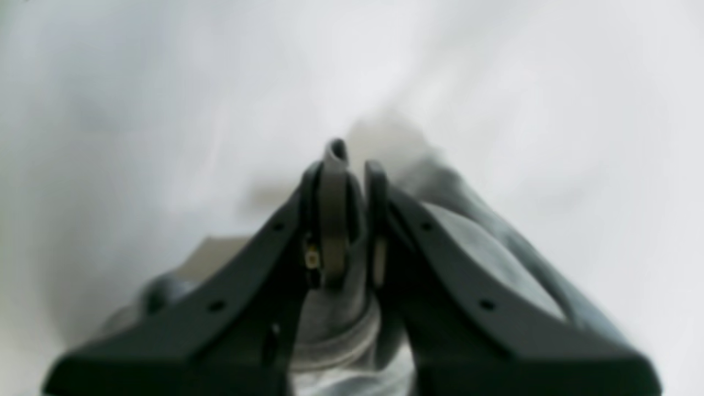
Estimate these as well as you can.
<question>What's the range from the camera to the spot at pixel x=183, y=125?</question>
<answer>Approximately 166 mm.</answer>
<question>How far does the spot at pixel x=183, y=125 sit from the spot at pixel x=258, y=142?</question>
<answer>Approximately 42 mm.</answer>
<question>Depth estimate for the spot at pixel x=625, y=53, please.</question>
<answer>Approximately 182 mm.</answer>
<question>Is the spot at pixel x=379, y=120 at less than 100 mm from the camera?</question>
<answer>Nope.</answer>
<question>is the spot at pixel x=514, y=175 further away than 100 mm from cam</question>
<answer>Yep.</answer>
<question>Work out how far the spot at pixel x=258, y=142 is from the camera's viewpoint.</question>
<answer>Approximately 168 mm.</answer>
